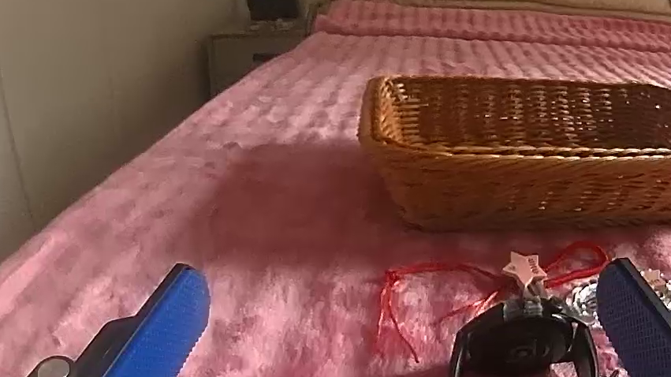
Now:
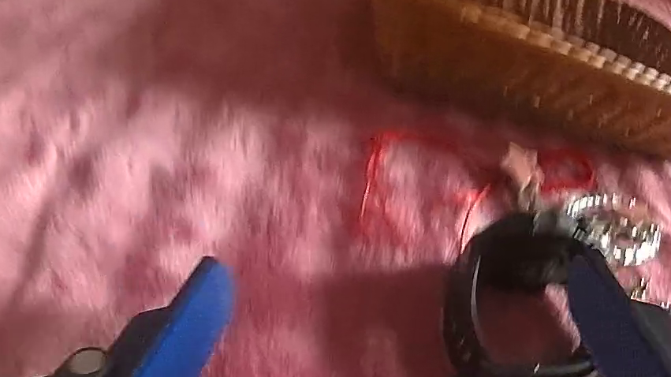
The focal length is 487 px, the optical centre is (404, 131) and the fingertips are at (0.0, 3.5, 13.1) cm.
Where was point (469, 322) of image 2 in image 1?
out of view
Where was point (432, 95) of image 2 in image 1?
[445, 227]
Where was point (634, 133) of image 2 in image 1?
[646, 207]
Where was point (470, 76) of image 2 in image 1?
[468, 206]
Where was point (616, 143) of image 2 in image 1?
[632, 221]
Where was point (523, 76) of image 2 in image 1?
[515, 191]
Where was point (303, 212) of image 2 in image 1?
[331, 340]
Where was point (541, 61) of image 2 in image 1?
[522, 174]
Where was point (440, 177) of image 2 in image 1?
[450, 294]
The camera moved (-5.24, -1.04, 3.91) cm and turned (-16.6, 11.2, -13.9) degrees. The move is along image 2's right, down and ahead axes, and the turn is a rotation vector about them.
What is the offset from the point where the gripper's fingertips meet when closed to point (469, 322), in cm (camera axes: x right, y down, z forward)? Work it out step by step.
Same point in image 1: out of view, so can't triangulate
Depth ≈ 13.4 cm
Right of the camera ≈ 1.9 cm
Down from the camera ≈ 5.6 cm
Offset = (right, down, depth) − fingertips = (1.9, 5.6, 13.4) − (0.0, 3.5, 13.1) = (1.9, 2.1, 0.3) cm
Between the fingers? no
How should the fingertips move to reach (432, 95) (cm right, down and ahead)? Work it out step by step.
Same point in image 1: (445, 227)
Lens distortion: small
With the camera's turn undone = (445, 227) rotated by (16.6, -11.2, 13.9) degrees = (343, 81)
Parallax in x = 343 − 432 = -89 px
Pixels from centre = 343 − 404 = -61 px
Depth = (focal length × move right − pixels from centre × move ahead) / parallax = (487 × (-5.24) − (-61) × 3.91) / (-89) = (-2551.88 − (-238.51)) / (-89) = -2313.37 / (-89) = 26.0 cm
Right of the camera = (x − centre x) × depth / focal length = (432 − 404) × 26.0 / 487 = 1.5 cm
Down from the camera = (y − centre y) × depth / focal length = (95 − 131) × 26.0 / 487 = -1.9 cm
Offset = (right, down, depth) − fingertips = (1.5, -1.9, 26.0) − (0.0, 3.5, 13.1) = (1.5, -5.4, 12.9) cm
Between the fingers? no
